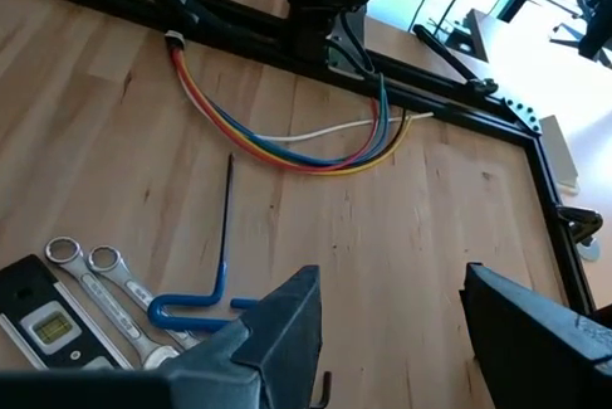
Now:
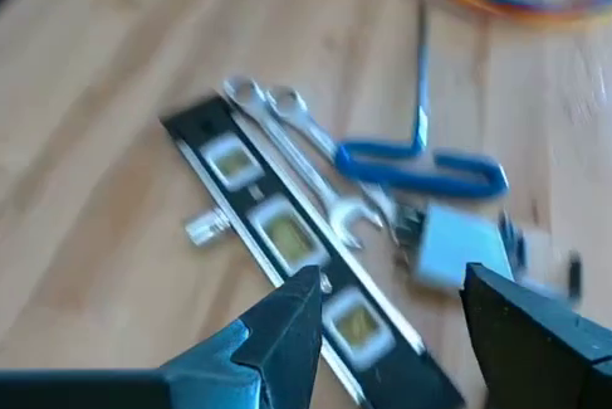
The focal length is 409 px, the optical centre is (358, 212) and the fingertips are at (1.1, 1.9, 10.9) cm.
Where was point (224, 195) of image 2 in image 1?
[42, 360]
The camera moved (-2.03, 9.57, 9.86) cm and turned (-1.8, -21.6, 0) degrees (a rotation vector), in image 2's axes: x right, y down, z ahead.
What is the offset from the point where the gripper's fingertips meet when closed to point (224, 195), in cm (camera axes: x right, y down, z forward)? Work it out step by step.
Same point in image 1: (42, 360)
Lens distortion: small
Without the rotation = (42, 360) rotated by (1.8, 21.6, 0) degrees = (242, 321)
Disparity in y = 321 - 195 = 126 px
Pixels from centre = 321 - 212 = 109 px
Depth = (focal length * move down - pixels from centre * move ahead) / disparity = (409 * 9.57 - 109 * 9.86) / 126 = (3914.13 - 1074.74) / 126 = 2839.39 / 126 = 22.5 cm
Right of the camera = (x - centre x) * depth / focal length = (224 - 358) * 22.5 / 409 = -7.4 cm
Down from the camera = (y - centre y) * depth / focal length = (195 - 212) * 22.5 / 409 = -0.9 cm
From the fingertips = (right, down, depth) - fingertips = (-7.4, -0.9, 22.5) - (1.1, 1.9, 10.9) = (-8.5, -2.8, 11.6) cm
Between the fingers? no
